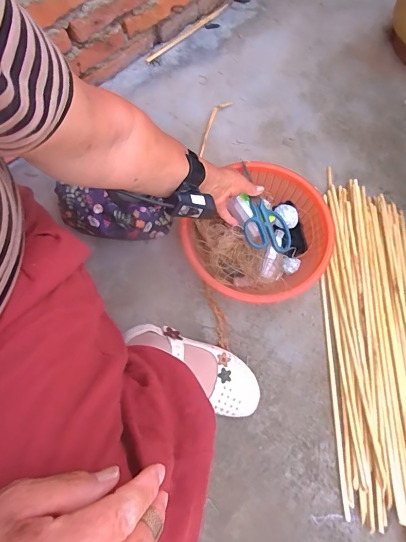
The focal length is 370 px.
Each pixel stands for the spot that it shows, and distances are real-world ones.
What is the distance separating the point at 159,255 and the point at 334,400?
410mm

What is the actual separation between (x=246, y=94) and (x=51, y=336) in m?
0.772

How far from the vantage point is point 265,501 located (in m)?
0.614

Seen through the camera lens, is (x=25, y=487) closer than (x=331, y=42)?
Yes

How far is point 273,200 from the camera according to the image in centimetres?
73.7

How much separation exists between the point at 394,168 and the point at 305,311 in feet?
1.336

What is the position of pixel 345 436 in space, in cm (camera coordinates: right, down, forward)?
(23.7, 26.6, 63.3)

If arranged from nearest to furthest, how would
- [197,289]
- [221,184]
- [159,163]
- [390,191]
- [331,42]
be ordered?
[159,163], [221,184], [197,289], [390,191], [331,42]

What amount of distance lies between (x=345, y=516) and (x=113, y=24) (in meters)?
1.028

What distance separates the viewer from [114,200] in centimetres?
66.9

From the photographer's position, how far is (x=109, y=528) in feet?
0.665

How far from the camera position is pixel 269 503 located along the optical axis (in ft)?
2.011

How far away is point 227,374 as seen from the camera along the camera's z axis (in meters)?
0.625

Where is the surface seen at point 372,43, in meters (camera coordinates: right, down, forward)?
(0.471, -0.632, 0.927)

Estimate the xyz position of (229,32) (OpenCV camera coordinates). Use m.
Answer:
(0.075, -0.662, 0.932)

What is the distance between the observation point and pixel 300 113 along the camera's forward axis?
838mm

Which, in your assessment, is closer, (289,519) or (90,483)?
(90,483)

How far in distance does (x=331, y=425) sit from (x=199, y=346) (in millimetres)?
257

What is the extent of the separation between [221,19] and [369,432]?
40.74 inches

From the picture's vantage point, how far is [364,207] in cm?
74.3

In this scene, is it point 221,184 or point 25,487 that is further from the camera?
point 221,184

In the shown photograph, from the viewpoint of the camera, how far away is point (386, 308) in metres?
0.673

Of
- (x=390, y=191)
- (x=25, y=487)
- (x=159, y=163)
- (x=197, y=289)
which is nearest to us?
(x=25, y=487)
